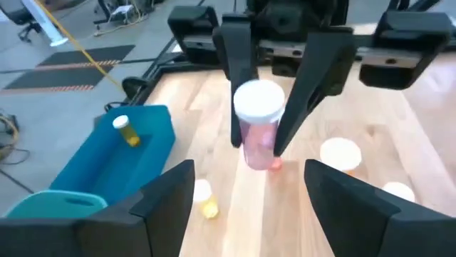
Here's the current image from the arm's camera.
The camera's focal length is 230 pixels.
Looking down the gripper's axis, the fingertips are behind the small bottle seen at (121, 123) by 281 mm.
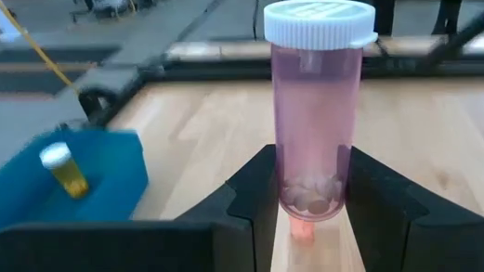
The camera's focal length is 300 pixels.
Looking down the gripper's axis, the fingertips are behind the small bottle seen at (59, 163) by 179 mm.
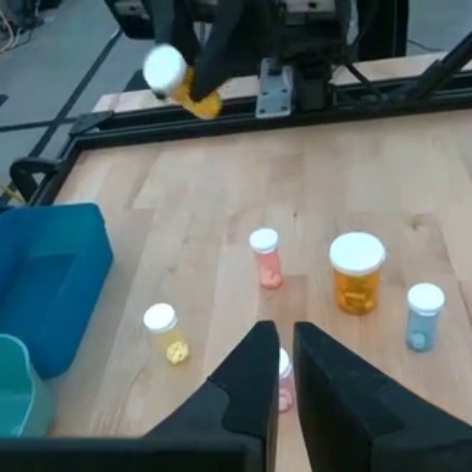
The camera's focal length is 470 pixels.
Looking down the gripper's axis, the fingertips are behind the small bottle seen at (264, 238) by 317 mm.
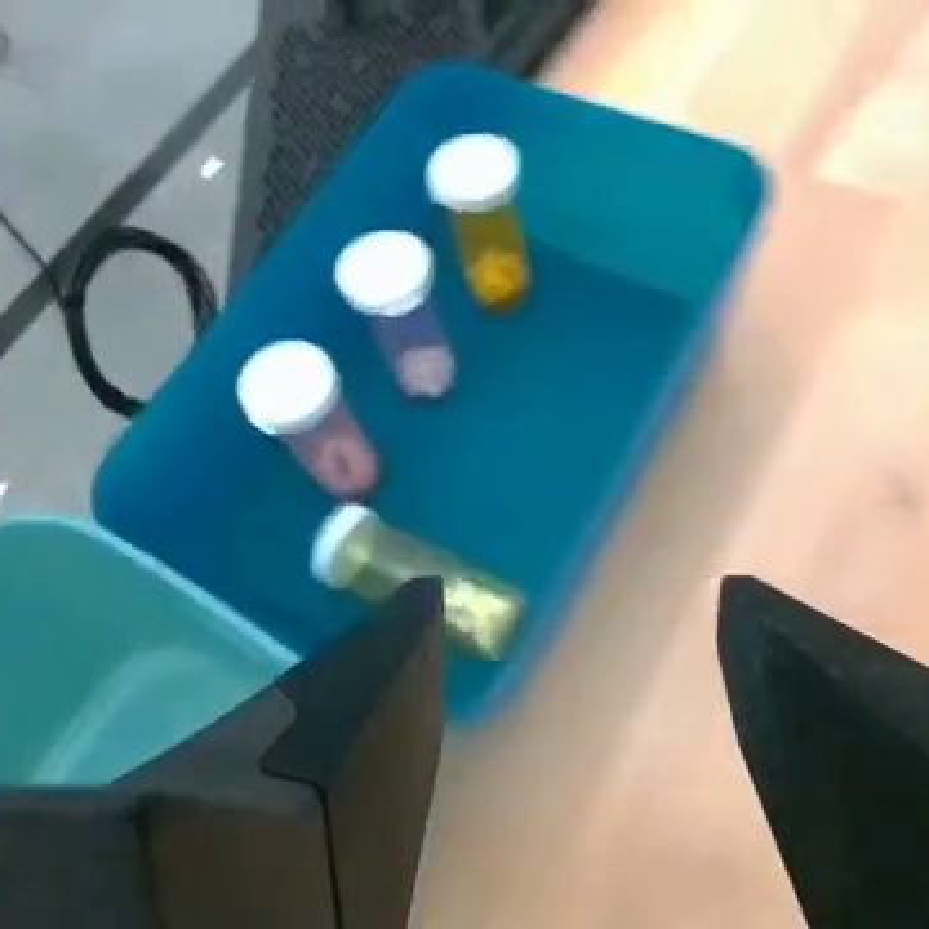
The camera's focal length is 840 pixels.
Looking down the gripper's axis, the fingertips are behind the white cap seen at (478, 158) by 175 mm.
